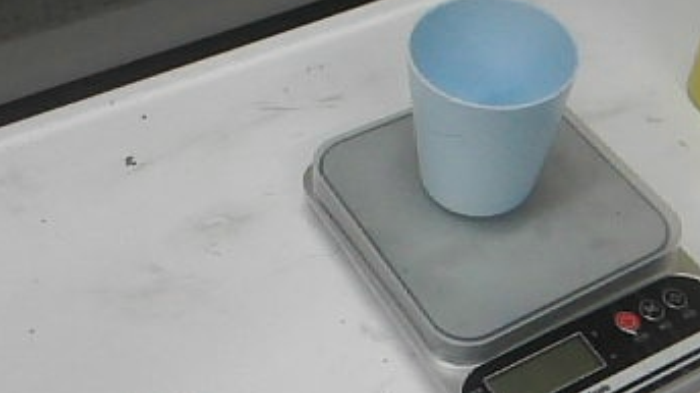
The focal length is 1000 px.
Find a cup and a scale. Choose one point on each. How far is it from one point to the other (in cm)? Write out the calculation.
Cup: pixel (491, 60), depth ~ 46.9 cm
Scale: pixel (556, 312), depth ~ 45.3 cm
Offset in the image plane ~ 12.1 cm
Depth offset = 46.9 - 45.3 = 1.6 cm
Straight-line distance = sqrt(offset in the image plane**2 + depth offset**2) = sqrt(12.1**2 + 1.6**2) = 12.2 cm
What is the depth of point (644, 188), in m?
0.499
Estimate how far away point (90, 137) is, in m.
0.559
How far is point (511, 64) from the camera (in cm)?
46.7
